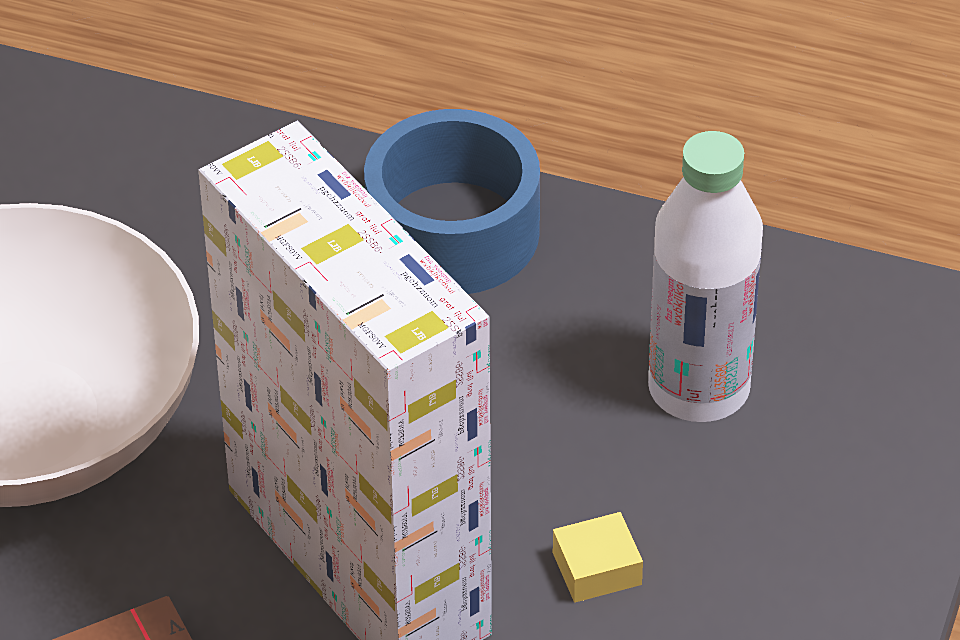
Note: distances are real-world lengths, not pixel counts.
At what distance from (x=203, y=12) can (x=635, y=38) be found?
0.37 m

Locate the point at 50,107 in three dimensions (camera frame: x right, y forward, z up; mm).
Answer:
(-245, 1936, 121)

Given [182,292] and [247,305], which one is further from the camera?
[182,292]

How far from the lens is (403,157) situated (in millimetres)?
1863

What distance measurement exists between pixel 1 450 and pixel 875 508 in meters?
0.45

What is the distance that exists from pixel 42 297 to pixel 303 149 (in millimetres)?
285

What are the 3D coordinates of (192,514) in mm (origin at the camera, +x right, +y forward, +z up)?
(-147, 1735, -99)

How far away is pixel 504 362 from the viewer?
180.4cm

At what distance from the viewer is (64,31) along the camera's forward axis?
2.91m

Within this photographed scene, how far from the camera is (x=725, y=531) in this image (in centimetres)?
172.6

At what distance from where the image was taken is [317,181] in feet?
5.13

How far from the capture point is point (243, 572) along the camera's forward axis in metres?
1.71

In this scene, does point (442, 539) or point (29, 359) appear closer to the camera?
point (442, 539)

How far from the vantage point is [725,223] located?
5.504 ft

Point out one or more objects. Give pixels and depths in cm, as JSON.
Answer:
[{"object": "bottle", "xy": [705, 285], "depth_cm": 169.7}, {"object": "box", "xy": [350, 392], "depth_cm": 153.7}]

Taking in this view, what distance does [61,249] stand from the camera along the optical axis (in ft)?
5.92

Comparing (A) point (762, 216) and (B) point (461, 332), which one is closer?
(B) point (461, 332)

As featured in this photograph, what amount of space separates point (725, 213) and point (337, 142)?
317 millimetres
